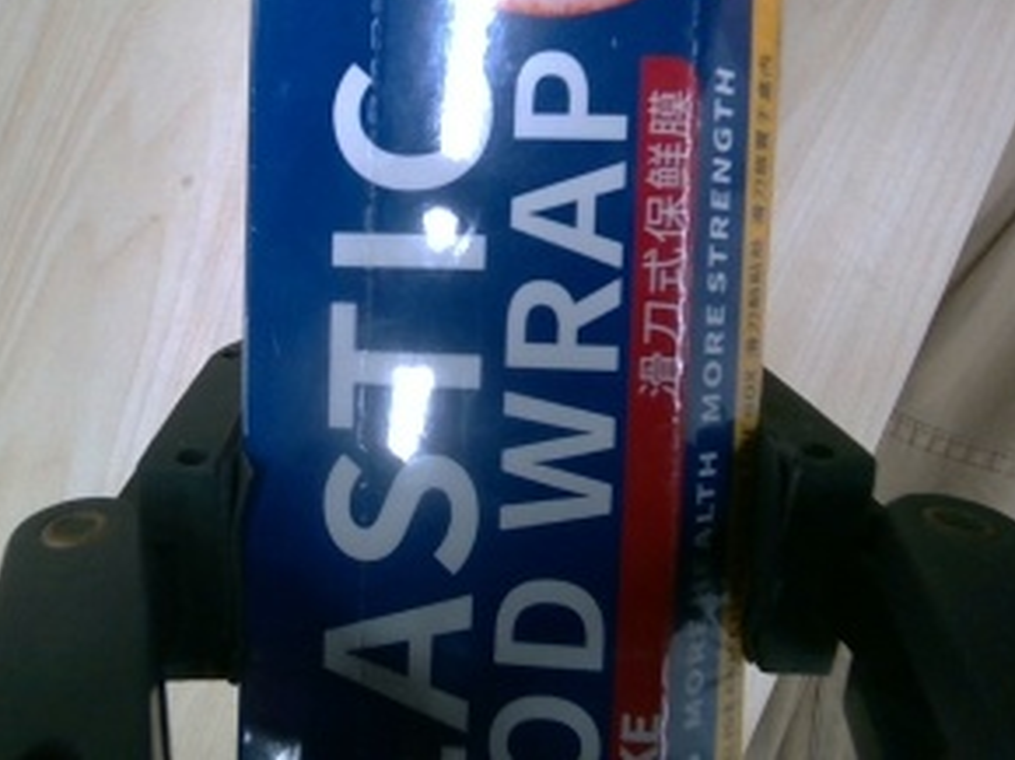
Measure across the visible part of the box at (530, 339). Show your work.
True span ≈ 5.1 cm
Edges: (246, 334), (757, 344)
Span in pixels = √((757 − 246)² + (344 − 334)²) = 511 px
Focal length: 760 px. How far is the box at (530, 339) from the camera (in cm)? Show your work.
Depth = focal length × true span ÷ span in pixels = 760 × 5.1 ÷ 511 = 7.6 cm
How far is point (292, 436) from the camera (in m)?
0.077
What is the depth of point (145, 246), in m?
0.232
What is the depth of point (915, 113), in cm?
23.5
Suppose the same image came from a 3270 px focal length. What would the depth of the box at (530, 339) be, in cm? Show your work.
Depth = focal length × true span ÷ span in pixels = 3270 × 5.1 ÷ 511 = 32.6 cm
